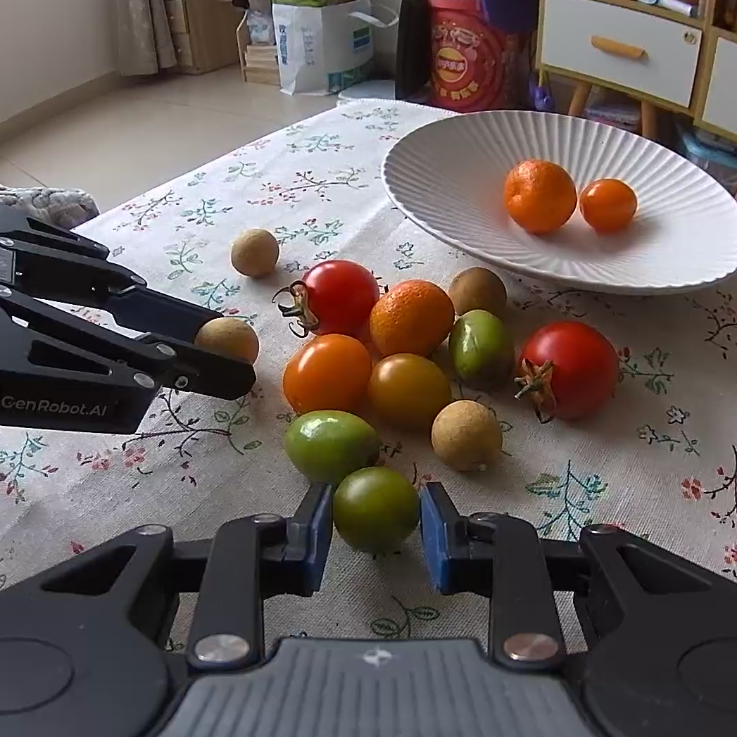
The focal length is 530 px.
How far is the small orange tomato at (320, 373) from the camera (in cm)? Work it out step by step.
Actual span ≈ 3.3 cm
Edges: (283, 375), (371, 371)
Span in pixels = √((371 − 283)² + (375 − 371)²) = 88 px
Distance = focal length × actual span / span in pixels = 530 × 3.3 / 88 = 19.9 cm
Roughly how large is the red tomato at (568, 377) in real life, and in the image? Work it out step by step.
Actual span ≈ 3.7 cm
Edges: (568, 322), (568, 419)
Span in pixels = 419 − 322 = 97 px
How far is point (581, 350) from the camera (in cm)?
18.3
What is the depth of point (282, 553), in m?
0.097
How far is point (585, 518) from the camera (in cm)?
16.7
